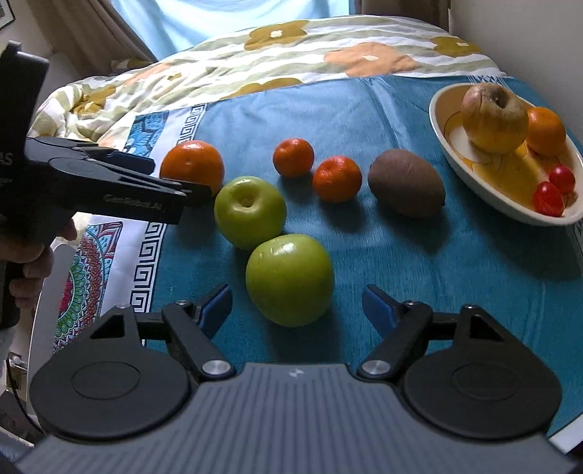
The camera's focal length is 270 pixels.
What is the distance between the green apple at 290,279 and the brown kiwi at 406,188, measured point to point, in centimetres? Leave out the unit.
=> 10.9
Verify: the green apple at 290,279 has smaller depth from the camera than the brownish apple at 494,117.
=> Yes
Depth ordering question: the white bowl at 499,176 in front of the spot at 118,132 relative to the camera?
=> Yes
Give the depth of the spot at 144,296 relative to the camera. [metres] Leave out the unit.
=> 0.206
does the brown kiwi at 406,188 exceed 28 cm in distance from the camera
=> No
